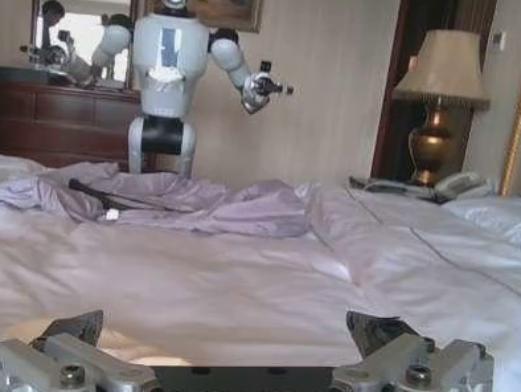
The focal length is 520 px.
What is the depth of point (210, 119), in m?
3.75
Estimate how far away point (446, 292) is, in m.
0.76
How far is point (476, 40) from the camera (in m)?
2.33
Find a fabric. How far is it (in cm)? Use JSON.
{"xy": [161, 199], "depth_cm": 137.2}
